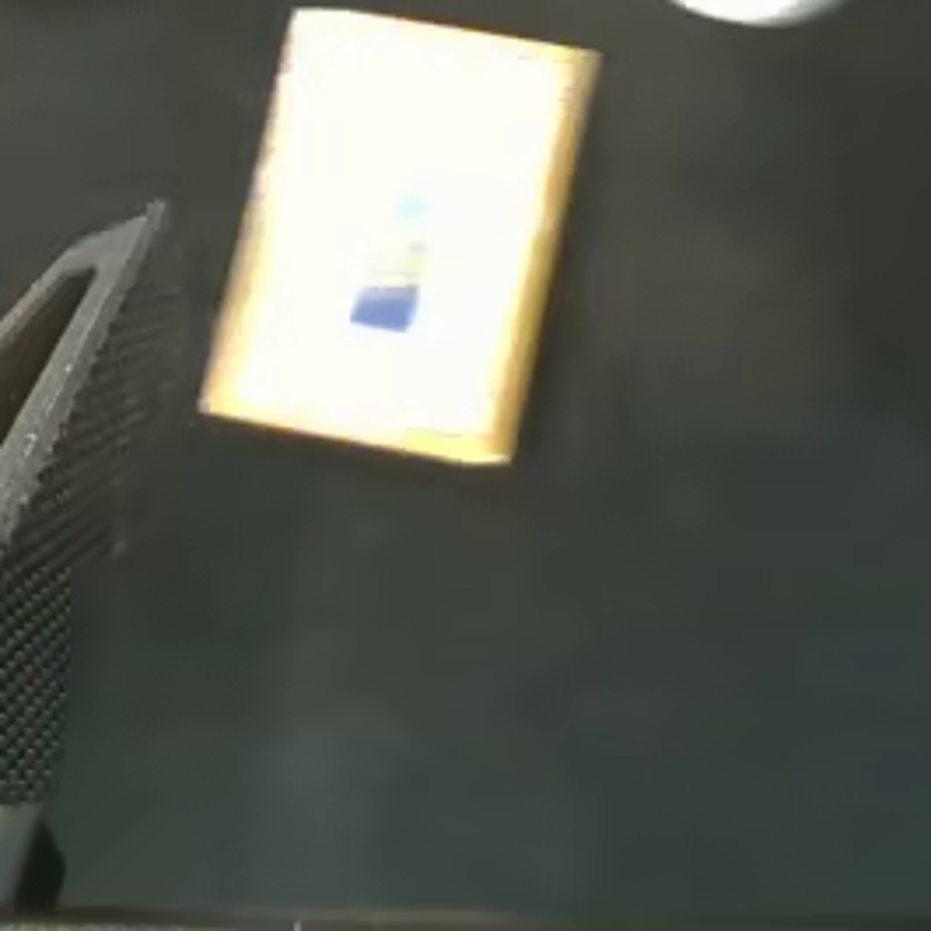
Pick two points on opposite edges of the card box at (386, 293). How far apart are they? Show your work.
Actual span: about 9.6 cm
Edges: (355, 443), (444, 25)
Span in the image = sqrt((444 - 355)^2 + (443 - 25)^2) = 427 px
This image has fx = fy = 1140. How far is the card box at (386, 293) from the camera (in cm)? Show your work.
Depth = focal length * actual span / span in the image = 1140 * 9.6 / 427 = 25.6 cm
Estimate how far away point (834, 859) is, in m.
0.23
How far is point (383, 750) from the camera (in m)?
0.25
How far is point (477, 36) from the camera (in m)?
0.26
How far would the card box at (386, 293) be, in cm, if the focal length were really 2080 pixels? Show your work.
Depth = focal length * actual span / span in the image = 2080 * 9.6 / 427 = 46.8 cm
